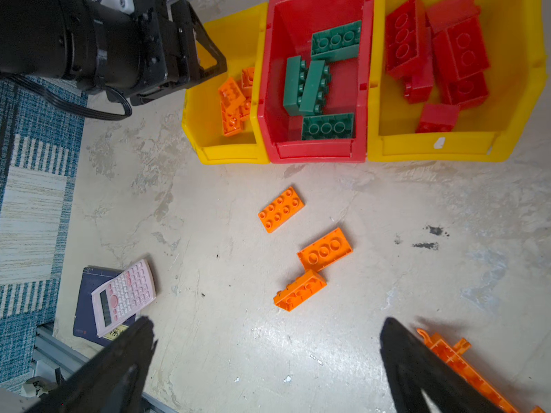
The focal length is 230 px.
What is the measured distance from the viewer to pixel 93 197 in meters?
0.524

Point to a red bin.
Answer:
(315, 154)

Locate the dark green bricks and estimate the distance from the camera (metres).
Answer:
[312, 89], 0.297 metres

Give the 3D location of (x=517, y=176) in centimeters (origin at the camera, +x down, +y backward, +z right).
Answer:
(-2.9, -24.0, 24.0)

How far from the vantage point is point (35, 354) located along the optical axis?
55.5 centimetres

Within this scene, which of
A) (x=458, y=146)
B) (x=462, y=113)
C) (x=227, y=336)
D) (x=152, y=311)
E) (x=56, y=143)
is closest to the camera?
(x=458, y=146)

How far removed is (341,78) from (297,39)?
0.083 m

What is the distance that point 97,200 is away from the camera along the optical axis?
51.5cm

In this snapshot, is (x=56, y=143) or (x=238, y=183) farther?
(x=56, y=143)

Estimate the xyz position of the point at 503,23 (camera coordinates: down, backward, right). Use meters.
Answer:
(-0.153, -0.214, 0.203)

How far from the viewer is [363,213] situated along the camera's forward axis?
0.292 meters

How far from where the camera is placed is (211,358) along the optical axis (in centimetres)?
35.8

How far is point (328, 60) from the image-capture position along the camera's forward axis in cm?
31.5

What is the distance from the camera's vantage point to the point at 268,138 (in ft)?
0.946

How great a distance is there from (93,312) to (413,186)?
577mm

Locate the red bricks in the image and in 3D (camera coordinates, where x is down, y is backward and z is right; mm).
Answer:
(458, 53), at (-139, -230, 177)

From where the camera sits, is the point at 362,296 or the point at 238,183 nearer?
the point at 362,296

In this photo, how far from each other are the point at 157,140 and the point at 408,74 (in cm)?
42.9

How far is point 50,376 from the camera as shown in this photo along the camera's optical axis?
20.47 inches

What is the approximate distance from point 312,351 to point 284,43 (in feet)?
1.233
